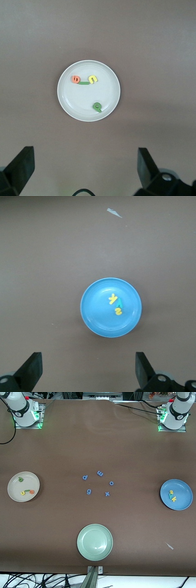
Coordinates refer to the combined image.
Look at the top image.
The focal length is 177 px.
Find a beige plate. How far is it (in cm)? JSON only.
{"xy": [71, 109], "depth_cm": 58.6}
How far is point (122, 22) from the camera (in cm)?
54.4
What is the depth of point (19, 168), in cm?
12.1
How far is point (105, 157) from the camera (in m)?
0.630
